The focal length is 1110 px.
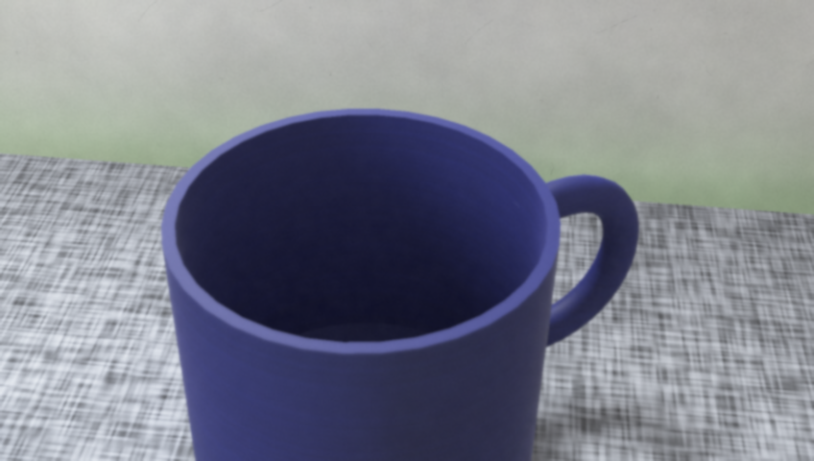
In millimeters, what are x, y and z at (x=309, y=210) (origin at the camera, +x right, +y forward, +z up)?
(-27, 302, 5)

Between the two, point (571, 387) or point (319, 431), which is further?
point (571, 387)

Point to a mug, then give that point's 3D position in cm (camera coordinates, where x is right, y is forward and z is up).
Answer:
(375, 272), at (-0.9, 32.0, -1.2)

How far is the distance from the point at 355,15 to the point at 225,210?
0.144 metres

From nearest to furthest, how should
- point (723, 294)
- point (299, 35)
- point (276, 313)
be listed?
point (276, 313)
point (723, 294)
point (299, 35)

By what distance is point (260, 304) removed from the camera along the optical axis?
0.311 metres

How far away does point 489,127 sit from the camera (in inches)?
16.76

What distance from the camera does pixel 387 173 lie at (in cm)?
29.8

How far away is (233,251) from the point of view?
29.1cm

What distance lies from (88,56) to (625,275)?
232 mm

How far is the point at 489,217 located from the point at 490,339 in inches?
2.59

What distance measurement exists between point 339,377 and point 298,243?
90 millimetres

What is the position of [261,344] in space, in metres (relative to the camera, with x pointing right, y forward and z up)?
(-0.029, 0.222, -0.023)

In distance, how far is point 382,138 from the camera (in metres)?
0.291

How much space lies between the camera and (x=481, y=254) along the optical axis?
0.298 meters

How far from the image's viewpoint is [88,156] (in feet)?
1.492

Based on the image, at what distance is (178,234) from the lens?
254 millimetres

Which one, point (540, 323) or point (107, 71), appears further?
point (107, 71)
